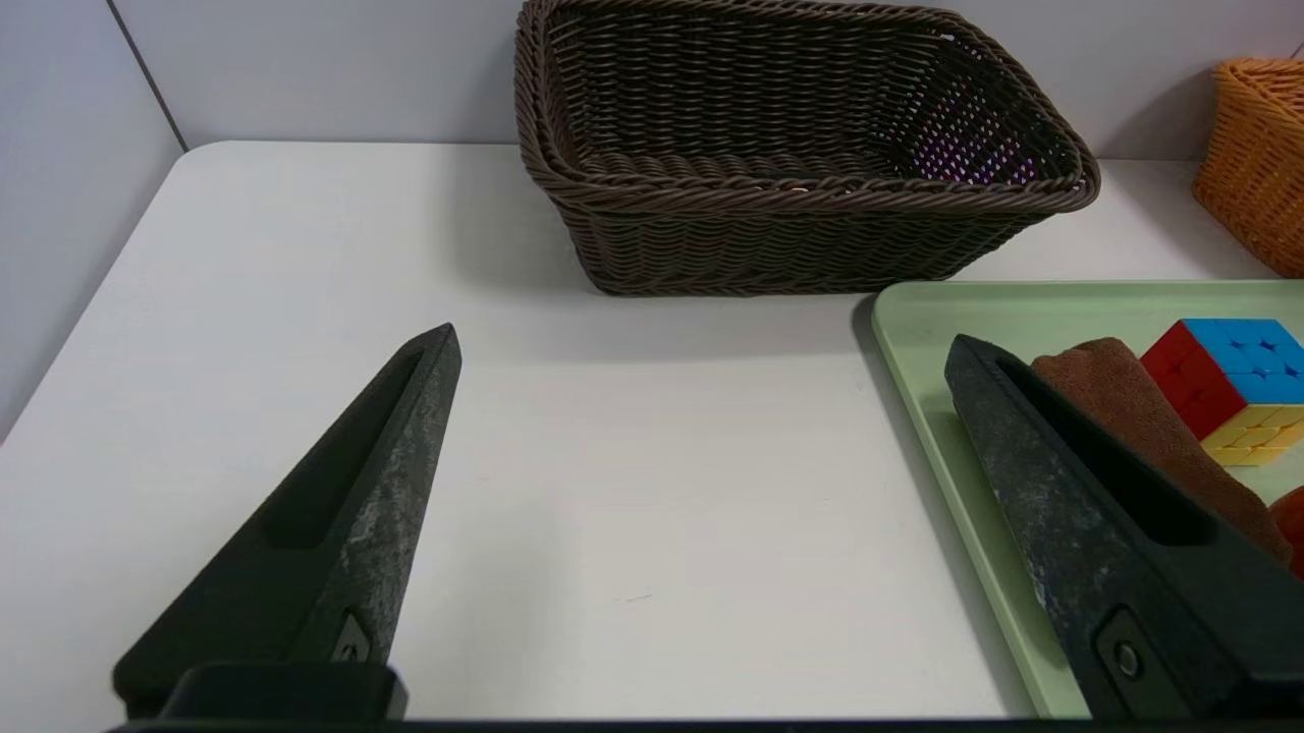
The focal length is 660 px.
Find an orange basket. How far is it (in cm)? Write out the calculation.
Location: (1251, 171)
Opposite edges: (1248, 59), (1248, 249)
Apparent size = 249 - 59 = 190 px
Actual size ≈ 14.0 cm
Depth = focal length × actual size / apparent size = 660 × 14.0 / 190 = 48.6 cm
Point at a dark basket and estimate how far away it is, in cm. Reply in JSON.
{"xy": [785, 146], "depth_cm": 47.5}
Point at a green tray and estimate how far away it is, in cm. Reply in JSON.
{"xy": [1034, 317], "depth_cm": 40.4}
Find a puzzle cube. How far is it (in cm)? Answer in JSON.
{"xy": [1225, 362], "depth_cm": 31.1}
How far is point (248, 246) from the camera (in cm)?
38.6
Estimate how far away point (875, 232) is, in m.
0.342
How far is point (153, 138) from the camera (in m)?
0.417
